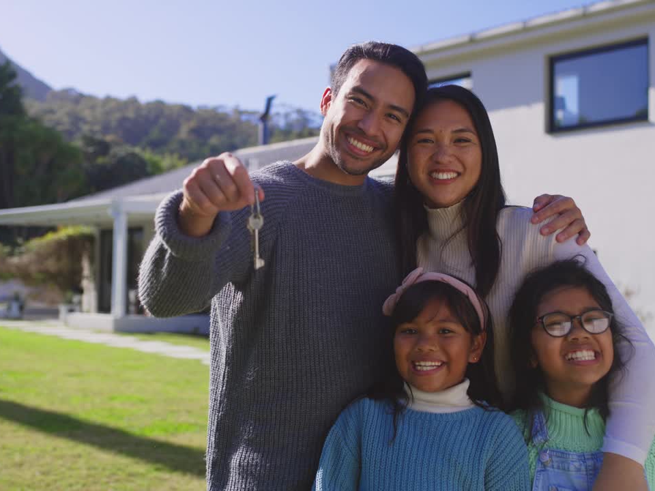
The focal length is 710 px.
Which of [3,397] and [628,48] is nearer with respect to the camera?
[3,397]

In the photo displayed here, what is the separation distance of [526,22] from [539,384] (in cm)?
846

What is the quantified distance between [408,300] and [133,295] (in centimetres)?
1529

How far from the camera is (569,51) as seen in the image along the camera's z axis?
31.4 ft

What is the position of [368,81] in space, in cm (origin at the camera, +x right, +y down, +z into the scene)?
(12, -48, 209)

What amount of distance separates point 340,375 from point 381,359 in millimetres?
183

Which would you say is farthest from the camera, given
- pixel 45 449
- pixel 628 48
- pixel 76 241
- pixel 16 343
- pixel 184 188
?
pixel 76 241

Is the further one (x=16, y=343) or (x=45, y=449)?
(x=16, y=343)

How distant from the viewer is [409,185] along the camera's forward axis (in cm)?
233

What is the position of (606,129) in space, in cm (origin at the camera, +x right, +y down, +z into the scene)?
(364, -151, 923)

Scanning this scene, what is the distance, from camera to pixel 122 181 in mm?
42705

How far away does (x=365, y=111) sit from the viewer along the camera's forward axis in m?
2.09

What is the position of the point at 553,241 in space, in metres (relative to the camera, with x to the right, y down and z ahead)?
(0.68, -0.01, 2.11)

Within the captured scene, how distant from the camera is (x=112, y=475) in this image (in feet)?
15.2

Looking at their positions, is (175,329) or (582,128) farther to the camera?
(175,329)

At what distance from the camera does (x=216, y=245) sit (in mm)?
1562

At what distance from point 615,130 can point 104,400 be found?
7002mm

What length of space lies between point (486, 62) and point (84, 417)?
24.1 ft

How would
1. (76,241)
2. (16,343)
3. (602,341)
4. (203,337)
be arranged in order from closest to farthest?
(602,341)
(16,343)
(203,337)
(76,241)

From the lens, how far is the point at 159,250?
1.62m

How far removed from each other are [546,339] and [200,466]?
3.45 m

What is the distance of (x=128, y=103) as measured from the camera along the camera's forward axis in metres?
66.8

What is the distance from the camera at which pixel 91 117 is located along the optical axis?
64585 mm
